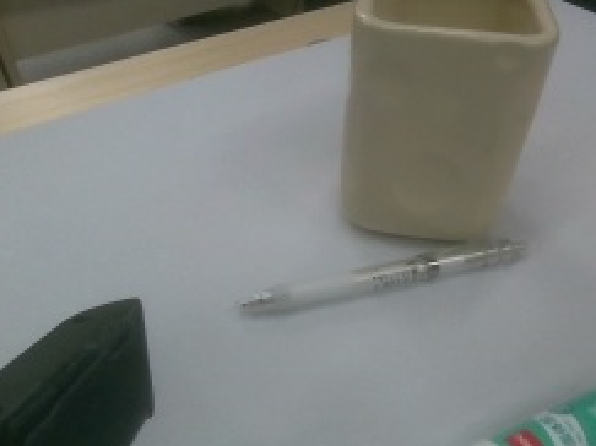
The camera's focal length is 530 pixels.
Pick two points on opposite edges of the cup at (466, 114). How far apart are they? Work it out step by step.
True size ≈ 7.6 cm
Opposite edges: (349, 105), (530, 119)
Apparent size = sqrt((530 - 349)^2 + (119 - 105)^2) = 182 px
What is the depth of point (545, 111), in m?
0.384
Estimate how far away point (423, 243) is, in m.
0.277
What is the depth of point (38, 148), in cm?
31.5
